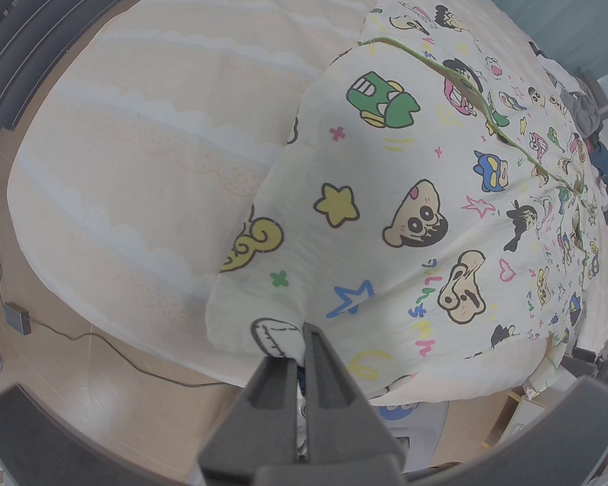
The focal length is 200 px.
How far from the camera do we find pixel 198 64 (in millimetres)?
100

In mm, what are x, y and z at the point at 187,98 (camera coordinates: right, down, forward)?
(-73, -89, 97)

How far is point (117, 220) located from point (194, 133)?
65 millimetres

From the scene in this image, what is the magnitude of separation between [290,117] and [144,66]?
12.8 centimetres

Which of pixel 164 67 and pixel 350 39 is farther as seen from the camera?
pixel 350 39

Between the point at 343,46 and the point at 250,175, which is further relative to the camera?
the point at 343,46

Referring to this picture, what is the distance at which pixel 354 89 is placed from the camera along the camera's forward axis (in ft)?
0.328

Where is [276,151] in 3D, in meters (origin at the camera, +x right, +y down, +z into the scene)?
(-0.015, -0.049, 0.103)

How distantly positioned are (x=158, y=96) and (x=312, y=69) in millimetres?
107

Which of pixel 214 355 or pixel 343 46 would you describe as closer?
pixel 214 355

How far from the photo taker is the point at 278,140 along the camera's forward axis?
0.341 ft

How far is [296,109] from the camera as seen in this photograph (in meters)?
0.108

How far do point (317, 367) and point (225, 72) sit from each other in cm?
17.0

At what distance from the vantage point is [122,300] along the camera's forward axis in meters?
0.092

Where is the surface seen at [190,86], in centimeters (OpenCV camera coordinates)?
(-7.4, -10.0, 9.8)

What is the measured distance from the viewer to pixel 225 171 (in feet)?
0.320

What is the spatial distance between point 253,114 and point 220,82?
0.037m

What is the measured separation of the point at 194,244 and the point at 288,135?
0.253ft

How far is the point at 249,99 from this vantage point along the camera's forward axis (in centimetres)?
10.3

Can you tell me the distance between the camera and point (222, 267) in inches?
3.82

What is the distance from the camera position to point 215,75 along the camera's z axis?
0.333ft
